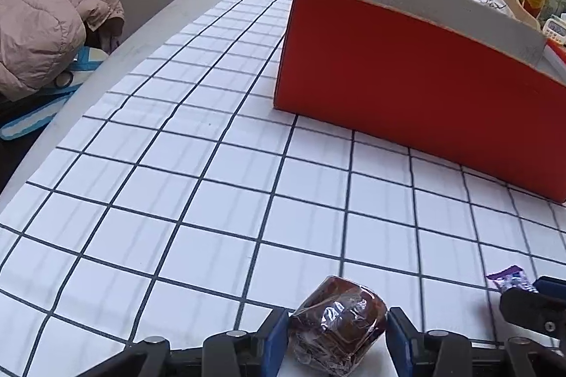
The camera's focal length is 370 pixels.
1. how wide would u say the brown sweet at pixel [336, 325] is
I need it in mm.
Just about 32 millimetres.
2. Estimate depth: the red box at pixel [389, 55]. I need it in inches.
Close to 9.5 inches.
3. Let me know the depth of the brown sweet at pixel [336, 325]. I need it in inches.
Roughly 5.4 inches.
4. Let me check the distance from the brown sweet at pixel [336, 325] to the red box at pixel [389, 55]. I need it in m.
It comes to 0.193 metres.
